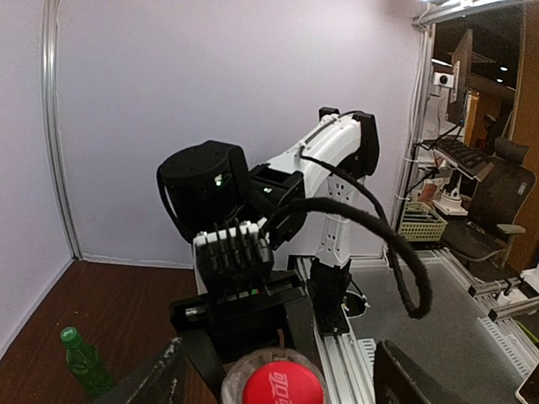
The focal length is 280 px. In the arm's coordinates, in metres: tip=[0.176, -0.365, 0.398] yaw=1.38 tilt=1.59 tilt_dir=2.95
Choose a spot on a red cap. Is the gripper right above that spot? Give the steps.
Red cap: pixel (283, 382)
Going straight down, the gripper lands at: (279, 360)
Offset right in the image ≈ 0.002 m
Offset up in the image ≈ -0.009 m
Image right, in the arm's axes = (cos(yaw), sin(yaw)) = (cos(1.38), sin(1.38)) = (0.190, 0.982)
Image up, in the arm's axes = (-sin(yaw), cos(yaw)) = (-0.982, 0.190)
Move = offset right × image right + offset up × image up = 0.002 × (0.190, 0.982) + (-0.009) × (-0.982, 0.190) = (0.009, 0.000) m
Goal = tip + move = (0.176, -0.365) + (0.009, 0.000) = (0.185, -0.365) m
Length of the move = √(0.009² + 0.000²) = 0.009 m
Lined up (within 0.02 m)? 0.009 < 0.02, so yes
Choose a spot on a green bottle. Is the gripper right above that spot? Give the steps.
Green bottle: pixel (85, 365)
Going straight down, the gripper lands at: (279, 360)
Offset right in the image ≈ -0.290 m
Offset up in the image ≈ 0.137 m
Image right, in the arm's axes = (cos(yaw), sin(yaw)) = (cos(1.38), sin(1.38)) = (0.190, 0.982)
Image up, in the arm's axes = (-sin(yaw), cos(yaw)) = (-0.982, 0.190)
Move = offset right × image right + offset up × image up = -0.290 × (0.190, 0.982) + 0.137 × (-0.982, 0.190) = (-0.190, -0.259) m
Goal = tip + move = (0.176, -0.365) + (-0.190, -0.259) = (-0.014, -0.624) m
Length of the move = √((-0.190)² + (-0.259)²) = 0.321 m
Lined up (within 0.02 m)? 0.321 ≥ 0.02, so no
